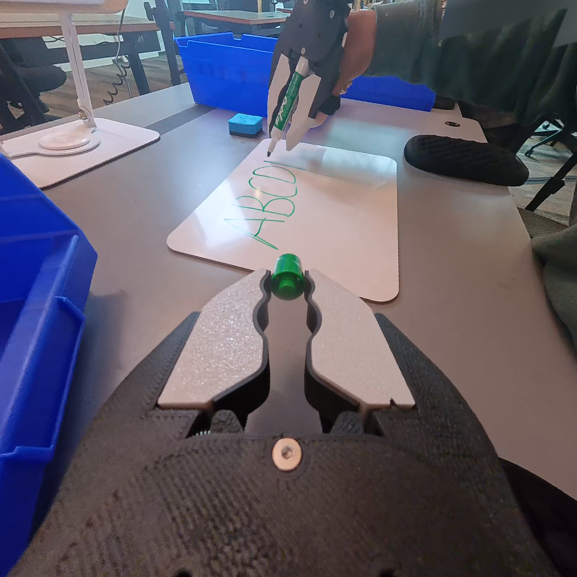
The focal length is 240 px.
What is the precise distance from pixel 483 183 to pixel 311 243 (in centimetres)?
32.1

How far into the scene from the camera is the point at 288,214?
0.940 ft

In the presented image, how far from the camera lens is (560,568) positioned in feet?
0.341

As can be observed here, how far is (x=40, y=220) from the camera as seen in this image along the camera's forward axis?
0.517ft

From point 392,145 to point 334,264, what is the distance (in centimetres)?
36.2

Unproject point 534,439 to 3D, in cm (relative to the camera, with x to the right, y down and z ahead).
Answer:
(15.2, 9.3, 14.9)

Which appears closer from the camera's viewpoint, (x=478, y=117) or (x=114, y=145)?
(x=114, y=145)

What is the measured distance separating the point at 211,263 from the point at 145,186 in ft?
0.569

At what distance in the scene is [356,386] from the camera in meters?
0.068

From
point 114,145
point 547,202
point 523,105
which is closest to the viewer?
point 523,105

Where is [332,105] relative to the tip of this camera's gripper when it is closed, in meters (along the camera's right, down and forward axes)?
(0.058, -0.229, 0.171)

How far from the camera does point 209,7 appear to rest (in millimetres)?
4157

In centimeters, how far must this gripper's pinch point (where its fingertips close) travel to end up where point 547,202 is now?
262.3

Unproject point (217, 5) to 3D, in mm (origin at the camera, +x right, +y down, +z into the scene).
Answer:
(-1211, -4805, 4107)

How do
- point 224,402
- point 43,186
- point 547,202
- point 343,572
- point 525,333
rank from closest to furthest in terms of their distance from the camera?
1. point 343,572
2. point 224,402
3. point 525,333
4. point 43,186
5. point 547,202

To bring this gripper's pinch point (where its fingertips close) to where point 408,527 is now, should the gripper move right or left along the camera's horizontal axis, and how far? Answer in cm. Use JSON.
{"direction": "right", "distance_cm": 2.1}

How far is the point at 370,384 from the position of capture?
6.8 centimetres

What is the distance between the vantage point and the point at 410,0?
0.930 ft

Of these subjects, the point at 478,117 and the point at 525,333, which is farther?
the point at 478,117

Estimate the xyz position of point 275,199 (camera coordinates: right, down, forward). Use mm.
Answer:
(-16, -112, 305)

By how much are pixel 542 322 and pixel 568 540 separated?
0.158 metres

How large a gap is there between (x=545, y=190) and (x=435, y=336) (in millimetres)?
1032

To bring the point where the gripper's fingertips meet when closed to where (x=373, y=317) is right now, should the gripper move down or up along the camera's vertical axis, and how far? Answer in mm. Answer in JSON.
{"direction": "down", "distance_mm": 20}

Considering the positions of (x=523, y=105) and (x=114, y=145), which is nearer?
(x=523, y=105)

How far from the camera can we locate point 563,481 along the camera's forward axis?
13.6cm

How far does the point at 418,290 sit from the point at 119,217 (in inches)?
12.58

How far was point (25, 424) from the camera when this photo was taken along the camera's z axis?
0.333 ft
